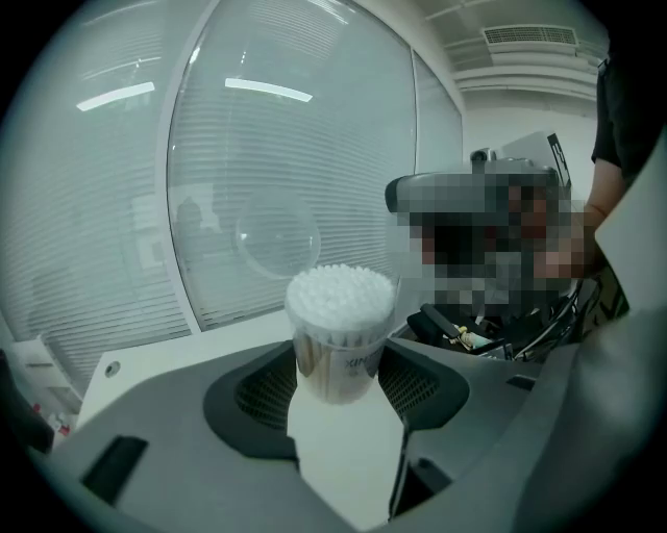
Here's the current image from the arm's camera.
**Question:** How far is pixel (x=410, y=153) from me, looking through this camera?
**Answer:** roughly 696 mm

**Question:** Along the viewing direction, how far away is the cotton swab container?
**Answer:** roughly 54 mm

